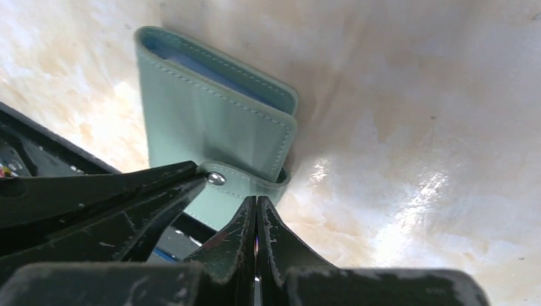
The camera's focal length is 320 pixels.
Seen from the camera, the surface at (133, 244) lies at a depth of 3.9 inches.
The camera sees the surface at (522, 86) at a depth of 3.5 inches.
The distance between the lens and the surface at (424, 136) is 4.4 inches.
From where the picture was taken, the surface at (179, 179) is about 5.3 inches away.
The camera is separated from the surface at (535, 128) by 3.7 inches.
The camera is separated from the surface at (386, 232) by 5.9 inches.
